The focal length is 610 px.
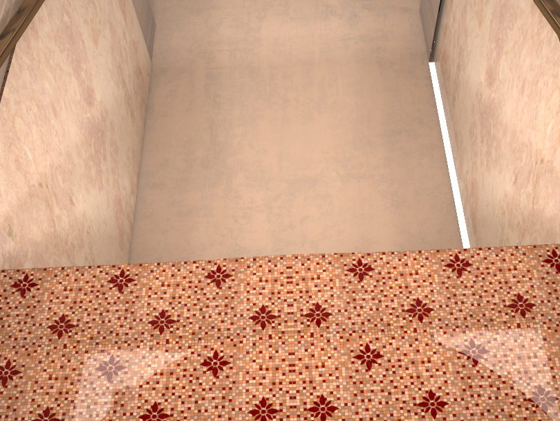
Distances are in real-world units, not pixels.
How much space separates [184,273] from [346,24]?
6693mm

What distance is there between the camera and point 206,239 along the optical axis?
7283 mm

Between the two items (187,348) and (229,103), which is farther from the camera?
(229,103)

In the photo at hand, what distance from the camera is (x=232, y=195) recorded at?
764 cm

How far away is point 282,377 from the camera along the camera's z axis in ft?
10.4

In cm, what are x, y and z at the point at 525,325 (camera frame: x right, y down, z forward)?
(134, 62, 323)

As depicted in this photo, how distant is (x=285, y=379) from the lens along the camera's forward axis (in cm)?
315

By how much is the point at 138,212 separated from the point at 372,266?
183 inches

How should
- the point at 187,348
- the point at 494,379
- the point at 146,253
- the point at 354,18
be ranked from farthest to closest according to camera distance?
1. the point at 354,18
2. the point at 146,253
3. the point at 187,348
4. the point at 494,379

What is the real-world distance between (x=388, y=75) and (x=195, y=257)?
3780 millimetres

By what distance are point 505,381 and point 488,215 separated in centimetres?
345

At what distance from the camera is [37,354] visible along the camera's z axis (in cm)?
333

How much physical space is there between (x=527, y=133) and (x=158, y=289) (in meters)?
3.39

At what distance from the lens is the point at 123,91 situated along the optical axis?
7526 millimetres

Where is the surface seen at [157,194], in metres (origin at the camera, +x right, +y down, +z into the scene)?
(-1.52, -0.19, 7.72)

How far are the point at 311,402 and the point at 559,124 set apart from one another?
112 inches

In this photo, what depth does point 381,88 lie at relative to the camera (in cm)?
853

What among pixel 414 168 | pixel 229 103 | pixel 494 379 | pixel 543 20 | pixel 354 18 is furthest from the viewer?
pixel 354 18

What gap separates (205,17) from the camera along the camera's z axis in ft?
31.5

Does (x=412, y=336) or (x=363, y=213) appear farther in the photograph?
(x=363, y=213)

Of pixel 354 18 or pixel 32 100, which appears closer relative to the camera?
pixel 32 100

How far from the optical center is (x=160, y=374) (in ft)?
10.5

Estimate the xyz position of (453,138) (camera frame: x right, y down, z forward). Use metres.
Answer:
(2.17, -0.89, 7.73)
